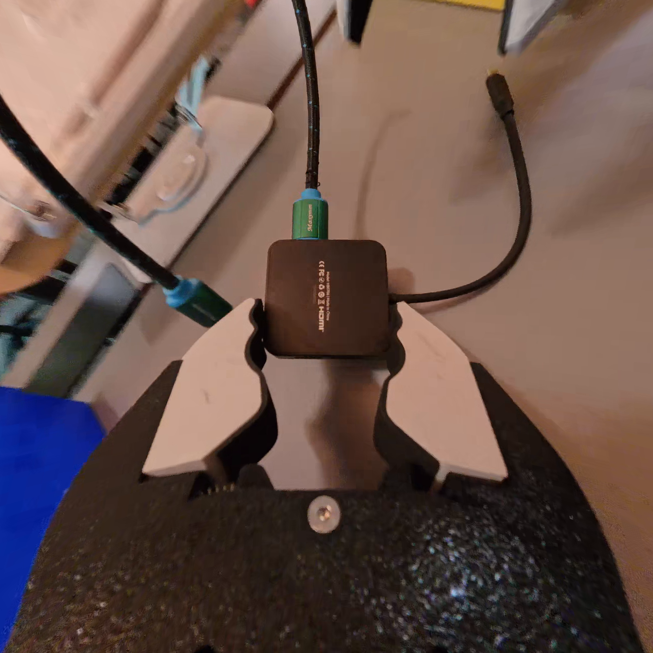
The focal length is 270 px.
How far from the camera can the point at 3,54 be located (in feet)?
0.487

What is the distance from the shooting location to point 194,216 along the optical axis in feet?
0.927

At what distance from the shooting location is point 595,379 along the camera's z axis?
114 millimetres

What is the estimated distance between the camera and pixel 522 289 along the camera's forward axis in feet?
0.446

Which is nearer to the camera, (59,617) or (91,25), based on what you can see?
(59,617)

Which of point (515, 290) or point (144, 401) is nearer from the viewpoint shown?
point (144, 401)

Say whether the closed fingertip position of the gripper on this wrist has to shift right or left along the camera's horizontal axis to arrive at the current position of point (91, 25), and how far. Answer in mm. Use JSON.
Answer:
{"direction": "left", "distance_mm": 136}

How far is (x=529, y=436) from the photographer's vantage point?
67 millimetres

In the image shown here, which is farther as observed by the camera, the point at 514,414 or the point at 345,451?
the point at 345,451

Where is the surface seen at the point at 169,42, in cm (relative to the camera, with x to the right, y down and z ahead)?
(-9.6, -17.3, 16.7)

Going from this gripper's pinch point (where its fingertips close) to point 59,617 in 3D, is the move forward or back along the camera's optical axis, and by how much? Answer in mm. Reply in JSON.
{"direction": "back", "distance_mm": 102}

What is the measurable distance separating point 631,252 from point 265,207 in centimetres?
23.7

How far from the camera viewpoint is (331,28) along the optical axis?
0.287 meters

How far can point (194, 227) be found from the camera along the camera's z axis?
276mm

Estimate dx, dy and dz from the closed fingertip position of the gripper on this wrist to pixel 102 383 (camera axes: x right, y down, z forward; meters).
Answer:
(-0.220, 0.067, 0.127)

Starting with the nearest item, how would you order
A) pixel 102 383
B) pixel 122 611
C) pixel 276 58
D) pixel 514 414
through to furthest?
pixel 122 611
pixel 514 414
pixel 102 383
pixel 276 58

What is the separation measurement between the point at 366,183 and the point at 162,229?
0.236 metres

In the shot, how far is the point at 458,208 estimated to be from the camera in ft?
0.538

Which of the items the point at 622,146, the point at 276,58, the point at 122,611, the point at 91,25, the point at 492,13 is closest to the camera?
the point at 122,611

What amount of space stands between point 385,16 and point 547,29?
151mm

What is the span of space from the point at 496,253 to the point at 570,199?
0.140ft

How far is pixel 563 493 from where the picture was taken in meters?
0.056

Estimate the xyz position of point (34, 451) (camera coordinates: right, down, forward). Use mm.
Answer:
(-193, 83, 181)

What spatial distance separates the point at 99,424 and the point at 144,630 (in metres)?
0.282

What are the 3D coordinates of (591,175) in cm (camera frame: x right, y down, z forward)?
(13.4, -7.6, 13.8)

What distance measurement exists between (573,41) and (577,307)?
0.564ft

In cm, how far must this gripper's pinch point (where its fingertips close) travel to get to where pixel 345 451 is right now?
8.0
